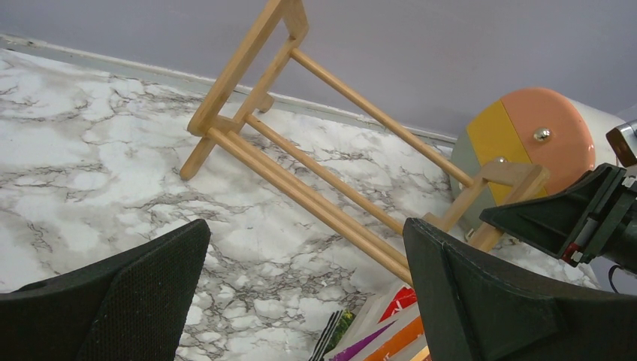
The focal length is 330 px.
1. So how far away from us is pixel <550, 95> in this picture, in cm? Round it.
47 cm.
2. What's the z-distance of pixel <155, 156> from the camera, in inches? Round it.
18 in.
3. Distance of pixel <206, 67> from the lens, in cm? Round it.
54 cm.
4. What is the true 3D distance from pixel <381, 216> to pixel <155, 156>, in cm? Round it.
34 cm.
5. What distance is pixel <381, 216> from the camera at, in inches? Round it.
20 in.
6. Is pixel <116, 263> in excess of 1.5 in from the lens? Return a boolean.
True
